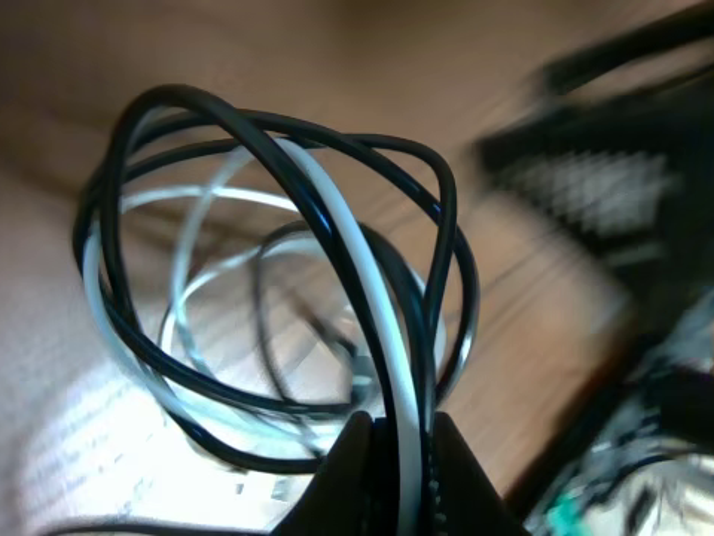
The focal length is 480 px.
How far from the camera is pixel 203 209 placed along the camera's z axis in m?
0.211

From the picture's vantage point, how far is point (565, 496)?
337mm

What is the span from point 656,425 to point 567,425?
71mm

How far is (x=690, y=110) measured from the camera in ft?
0.311

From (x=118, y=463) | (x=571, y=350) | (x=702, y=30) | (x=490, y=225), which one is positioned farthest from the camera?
(x=571, y=350)

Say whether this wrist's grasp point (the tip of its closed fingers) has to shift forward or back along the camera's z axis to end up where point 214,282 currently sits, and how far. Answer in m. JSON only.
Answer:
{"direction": "forward", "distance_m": 0.122}

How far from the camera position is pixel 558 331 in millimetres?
353

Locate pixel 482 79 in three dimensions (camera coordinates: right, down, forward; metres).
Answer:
(0.077, -0.115, 0.289)

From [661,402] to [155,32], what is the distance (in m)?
0.404

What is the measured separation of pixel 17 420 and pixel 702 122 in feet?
0.757

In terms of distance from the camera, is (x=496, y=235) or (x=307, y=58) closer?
(x=307, y=58)

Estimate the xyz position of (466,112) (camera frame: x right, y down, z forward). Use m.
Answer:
(0.066, -0.093, 0.284)

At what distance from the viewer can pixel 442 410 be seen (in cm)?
29.6

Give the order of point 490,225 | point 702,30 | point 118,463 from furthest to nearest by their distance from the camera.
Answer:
1. point 490,225
2. point 118,463
3. point 702,30

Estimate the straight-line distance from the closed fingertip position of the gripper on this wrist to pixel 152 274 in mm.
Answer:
145

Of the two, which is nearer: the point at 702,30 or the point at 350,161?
the point at 702,30

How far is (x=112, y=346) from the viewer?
0.195m

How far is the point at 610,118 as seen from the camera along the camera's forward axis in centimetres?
10.6

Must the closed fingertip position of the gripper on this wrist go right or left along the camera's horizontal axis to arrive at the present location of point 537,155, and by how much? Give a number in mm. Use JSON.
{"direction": "right", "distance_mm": 39}

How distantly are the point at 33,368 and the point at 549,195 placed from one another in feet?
0.615

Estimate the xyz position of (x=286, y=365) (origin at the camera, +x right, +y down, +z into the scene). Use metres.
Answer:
(-0.034, 0.047, 0.239)

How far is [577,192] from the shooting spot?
11.6 centimetres

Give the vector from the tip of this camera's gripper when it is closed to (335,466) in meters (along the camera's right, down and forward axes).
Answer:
(-0.011, -0.005, -0.023)

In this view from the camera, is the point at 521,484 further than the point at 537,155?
Yes

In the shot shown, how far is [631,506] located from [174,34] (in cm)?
46.6

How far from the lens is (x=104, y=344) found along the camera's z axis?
197 mm

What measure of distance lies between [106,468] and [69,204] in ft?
0.342
